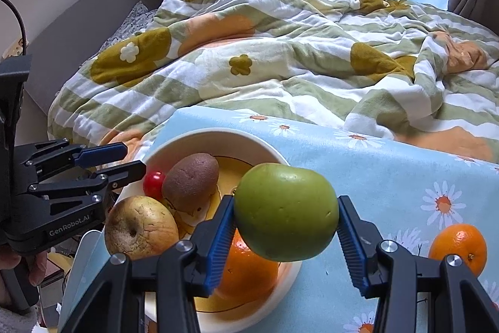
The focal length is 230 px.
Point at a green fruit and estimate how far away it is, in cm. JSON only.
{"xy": [286, 208], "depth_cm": 9.0}
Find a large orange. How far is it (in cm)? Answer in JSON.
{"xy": [463, 240], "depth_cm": 12.9}
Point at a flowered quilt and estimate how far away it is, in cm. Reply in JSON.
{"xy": [328, 53], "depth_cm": 57.3}
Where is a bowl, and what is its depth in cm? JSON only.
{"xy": [236, 150], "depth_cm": 23.4}
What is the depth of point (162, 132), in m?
0.29
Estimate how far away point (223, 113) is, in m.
0.32
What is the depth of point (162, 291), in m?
0.05
